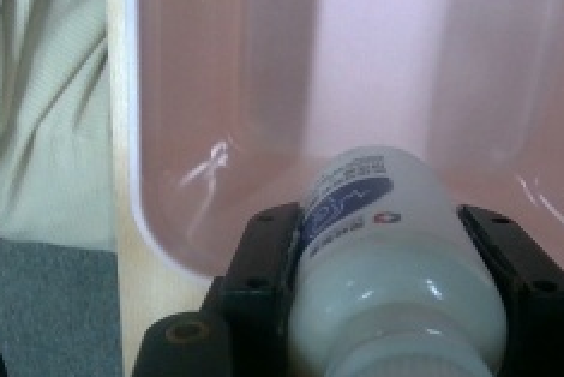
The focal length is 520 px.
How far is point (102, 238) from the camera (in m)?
0.323
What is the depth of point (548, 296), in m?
0.074
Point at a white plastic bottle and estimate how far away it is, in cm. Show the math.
Pixel: (399, 315)
Edge pixels: (289, 330), (505, 330)
Span in pixels = 505 − 289 = 216 px
Real span ≈ 3.1 cm
Depth = focal length × real span ÷ span in pixels = 520 × 3.1 ÷ 216 = 7.5 cm
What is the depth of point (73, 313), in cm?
93.9
